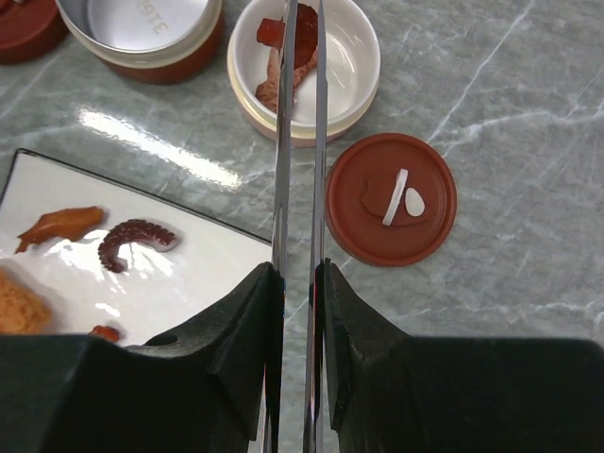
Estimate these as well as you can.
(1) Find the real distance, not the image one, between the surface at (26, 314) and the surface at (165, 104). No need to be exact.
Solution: ~19 cm.
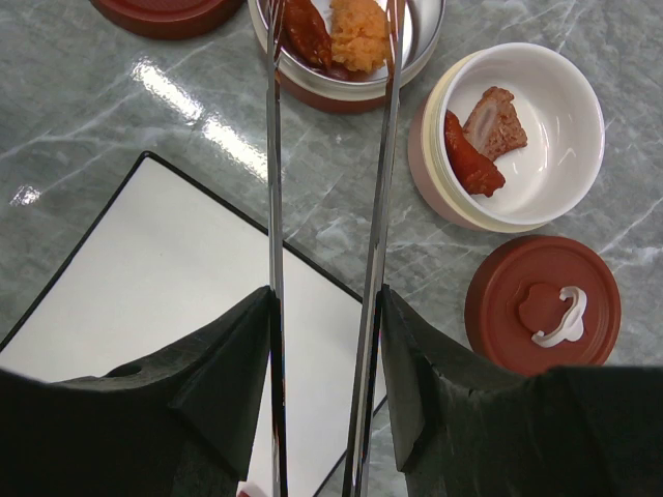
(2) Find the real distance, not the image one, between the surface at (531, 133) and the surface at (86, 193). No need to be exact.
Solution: ~30 cm.
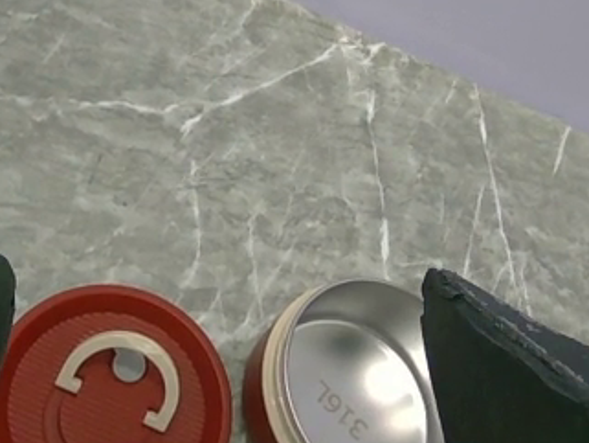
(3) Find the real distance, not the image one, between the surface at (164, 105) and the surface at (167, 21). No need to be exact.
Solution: ~7 cm.
